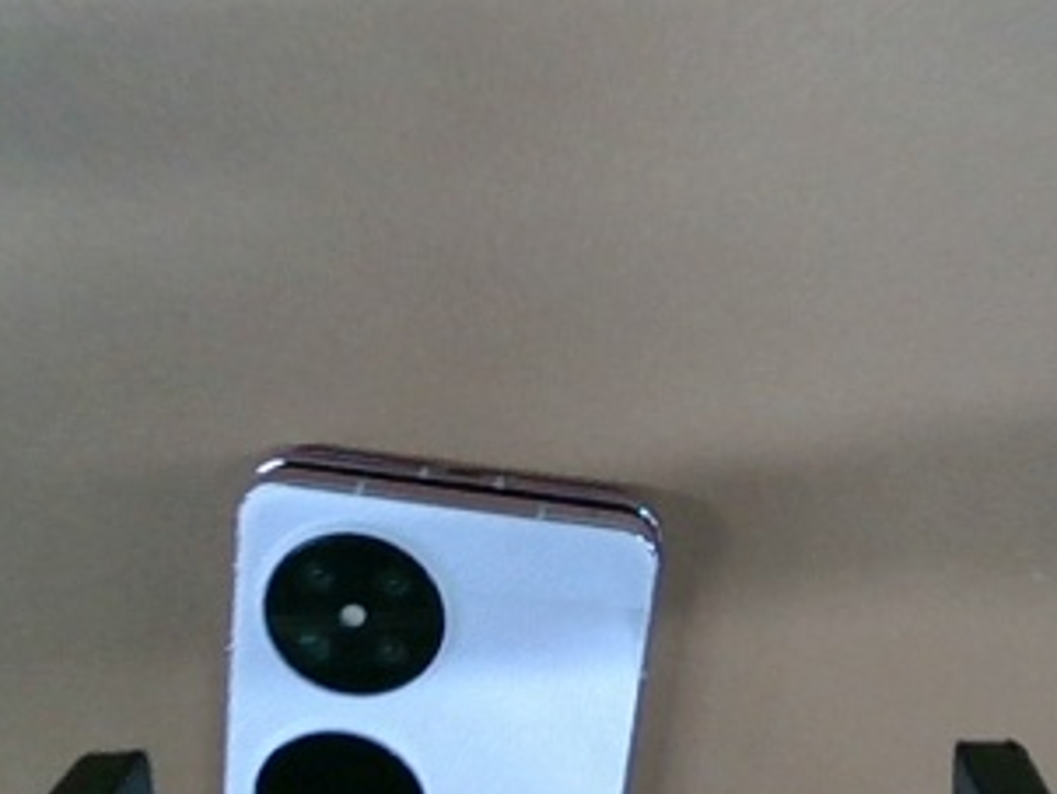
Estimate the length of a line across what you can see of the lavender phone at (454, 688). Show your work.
True size ≈ 7.3 cm
Endpoints: (227, 659), (637, 712)
Size in the image = √((637 − 227)² + (712 − 659)²) = 413 px
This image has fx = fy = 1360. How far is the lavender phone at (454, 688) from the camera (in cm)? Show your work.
Distance = focal length × true size / size in the image = 1360 × 7.3 / 413 = 24.0 cm
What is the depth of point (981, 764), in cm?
14.0
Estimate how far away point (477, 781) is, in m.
0.242
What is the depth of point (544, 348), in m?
0.238
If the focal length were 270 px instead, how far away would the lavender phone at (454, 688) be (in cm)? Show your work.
Distance = focal length × true size / size in the image = 270 × 7.3 / 413 = 4.8 cm
